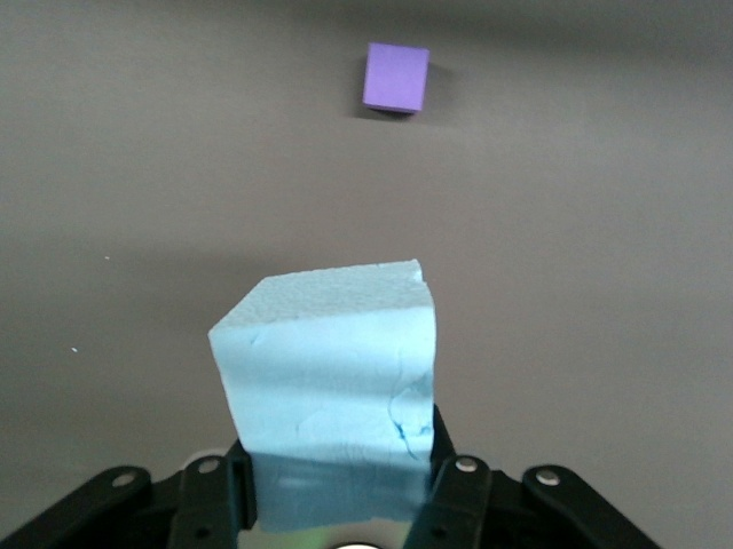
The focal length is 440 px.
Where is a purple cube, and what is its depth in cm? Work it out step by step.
Position in the image: (397, 77)
Endpoints: (391, 111), (399, 46)
Size in pixels = √((399 − 391)² + (111 − 46)²) = 65 px
Real size ≈ 6.5 cm
Distance from the camera = focal length × real size / size in pixels = 440 × 6.5 / 65 = 44.0 cm
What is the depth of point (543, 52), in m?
0.507
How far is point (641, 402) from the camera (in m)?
0.630
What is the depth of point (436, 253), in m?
0.574
